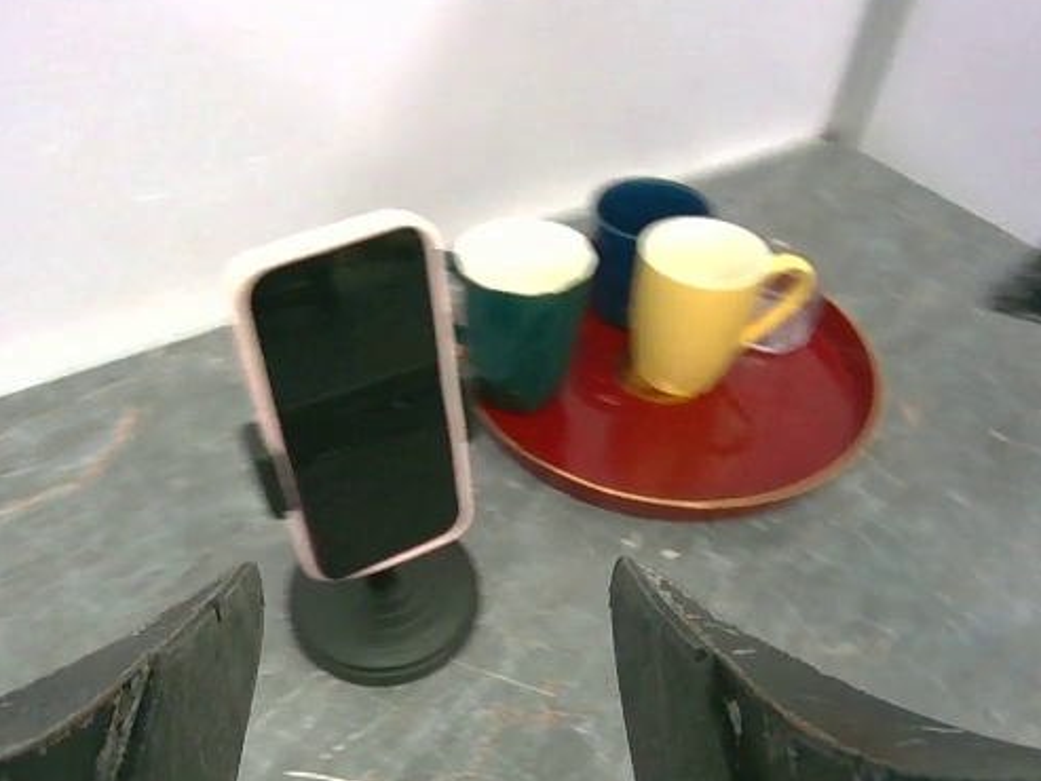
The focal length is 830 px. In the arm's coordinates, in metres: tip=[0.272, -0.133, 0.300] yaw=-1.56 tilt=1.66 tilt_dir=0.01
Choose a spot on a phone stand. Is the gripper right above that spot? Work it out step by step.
Phone stand: at (389, 625)
Spot straight below the gripper: below the image
Error right in the image ~ -0.037 m
Error up in the image ~ 0.171 m
Image right, in the arm's axes = (cos(yaw), sin(yaw)) = (cos(-1.56), sin(-1.56)) = (0.011, -1.000)
Image up, in the arm's axes = (-sin(yaw), cos(yaw)) = (1.000, 0.011)
Move = error right * image right + error up * image up = -0.037 * (0.011, -1.000) + 0.171 * (1.000, 0.011) = (0.171, 0.039) m
New position = tip + move = (0.272, -0.133) + (0.171, 0.039) = (0.443, -0.094) m
Length of the move = sqrt(0.171**2 + 0.039**2) = 0.175 m
Lined up (within 0.02 m)? 0.175 >= 0.02, so no
